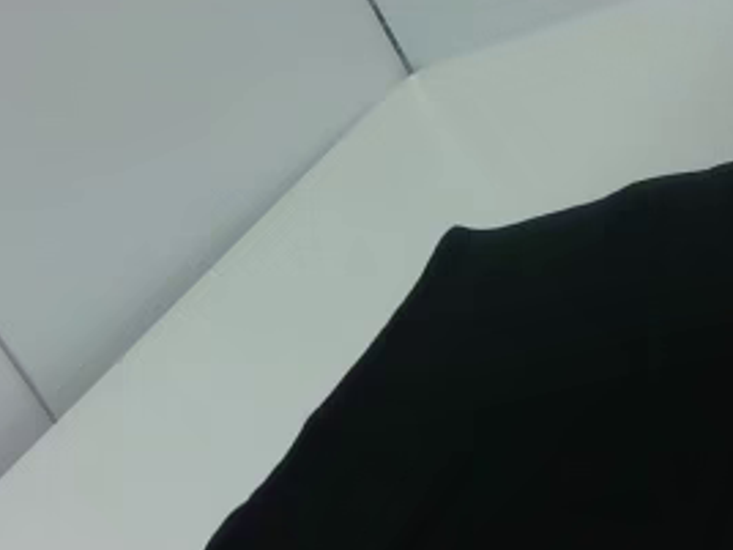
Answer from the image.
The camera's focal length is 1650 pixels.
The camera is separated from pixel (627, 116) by 88.3 cm.
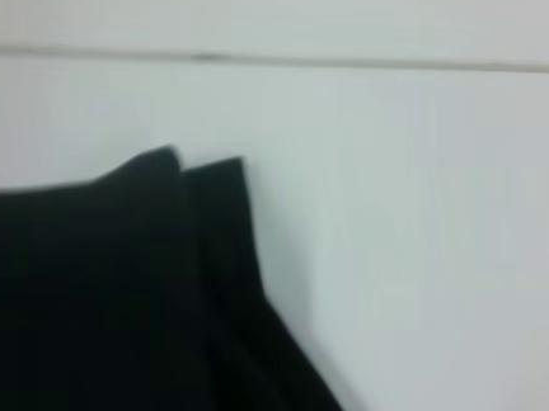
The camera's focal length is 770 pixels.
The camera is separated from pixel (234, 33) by 32.7 cm.
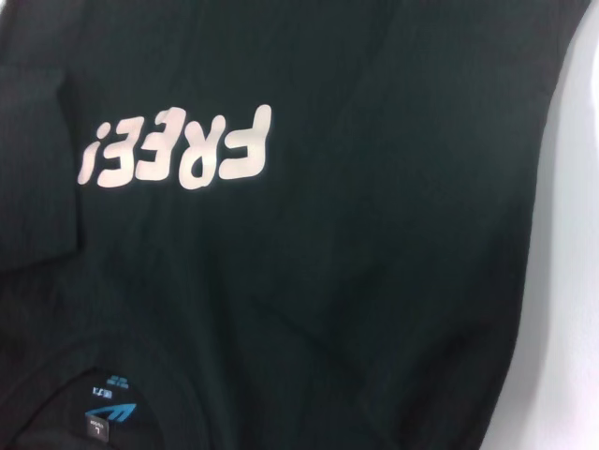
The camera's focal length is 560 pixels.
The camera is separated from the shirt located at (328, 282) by 27.9 cm.
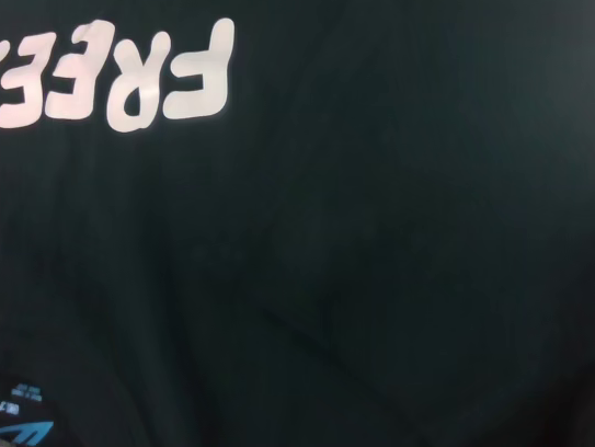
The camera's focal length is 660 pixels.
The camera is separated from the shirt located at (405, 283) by 22.8 cm.
